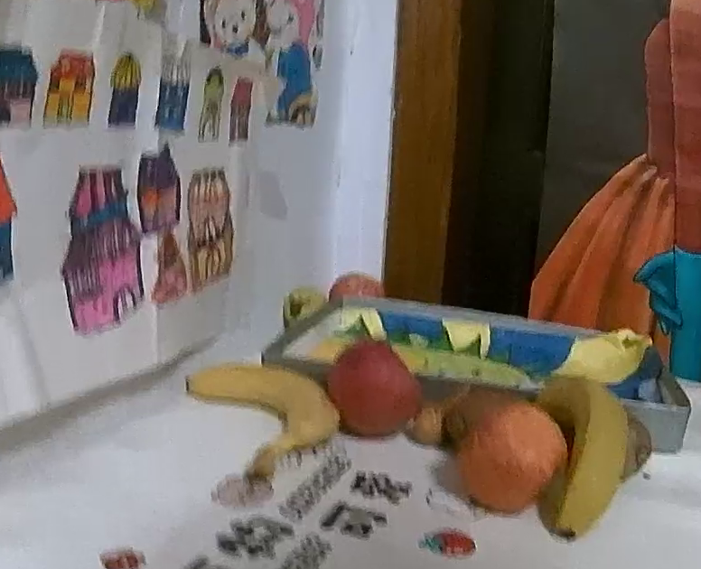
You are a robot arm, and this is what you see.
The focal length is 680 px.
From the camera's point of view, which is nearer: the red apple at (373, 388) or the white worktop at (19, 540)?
white worktop
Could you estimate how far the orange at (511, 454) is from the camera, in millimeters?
365
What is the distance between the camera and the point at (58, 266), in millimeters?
401
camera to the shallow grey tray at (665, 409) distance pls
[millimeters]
470
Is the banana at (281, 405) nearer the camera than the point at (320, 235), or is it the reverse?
banana at (281, 405)
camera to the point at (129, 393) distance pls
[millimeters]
481
